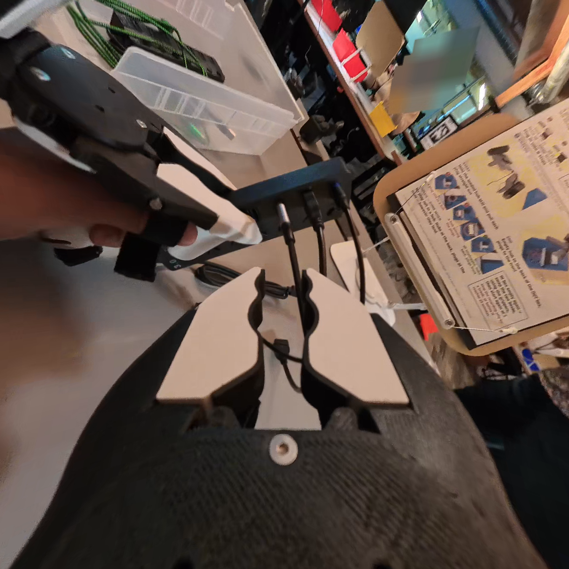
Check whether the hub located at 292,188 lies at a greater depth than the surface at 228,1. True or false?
false
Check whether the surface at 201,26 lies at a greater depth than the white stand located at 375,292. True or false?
false
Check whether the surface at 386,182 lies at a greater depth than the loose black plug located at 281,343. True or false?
true
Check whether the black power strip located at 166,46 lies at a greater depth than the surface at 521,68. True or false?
false
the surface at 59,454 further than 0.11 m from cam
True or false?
true
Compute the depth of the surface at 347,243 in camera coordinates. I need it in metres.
approx. 0.571 m
